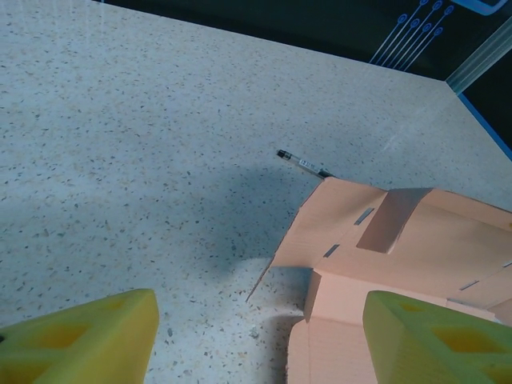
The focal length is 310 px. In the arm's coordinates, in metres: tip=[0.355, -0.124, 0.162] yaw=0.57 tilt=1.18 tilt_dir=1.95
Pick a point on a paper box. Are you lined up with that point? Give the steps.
Paper box: pixel (427, 244)
Spot straight below the gripper: (168, 373)
Gap right in the image ≈ 0.156 m
Gap up in the image ≈ 0.080 m
Image right, in the arm's axes = (cos(yaw), sin(yaw)) = (cos(0.57), sin(0.57)) = (0.842, 0.540)
Image up, in the arm's axes = (-sin(yaw), cos(yaw)) = (-0.540, 0.842)
Move = gap right × image right + gap up × image up = 0.156 × (0.842, 0.540) + 0.080 × (-0.540, 0.842) = (0.088, 0.152) m
Target = tip + move = (0.355, -0.124) + (0.088, 0.152) = (0.443, 0.028) m
Distance to move = √(0.088² + 0.152²) = 0.176 m
Lined up (within 0.02 m)? 0.176 ≥ 0.02, so no
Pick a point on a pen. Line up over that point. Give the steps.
Pen: pixel (312, 168)
Spot straight below the gripper: (168, 373)
Gap right in the image ≈ 0.125 m
Gap up in the image ≈ 0.216 m
Image right, in the arm's axes = (cos(yaw), sin(yaw)) = (cos(0.57), sin(0.57)) = (0.842, 0.540)
Image up, in the arm's axes = (-sin(yaw), cos(yaw)) = (-0.540, 0.842)
Move = gap right × image right + gap up × image up = 0.125 × (0.842, 0.540) + 0.216 × (-0.540, 0.842) = (-0.011, 0.249) m
Target = tip + move = (0.355, -0.124) + (-0.011, 0.249) = (0.344, 0.125) m
Distance to move = √((-0.011)² + 0.249²) = 0.249 m
Lined up to begin with (within 0.02 m)? 0.249 ≥ 0.02, so no
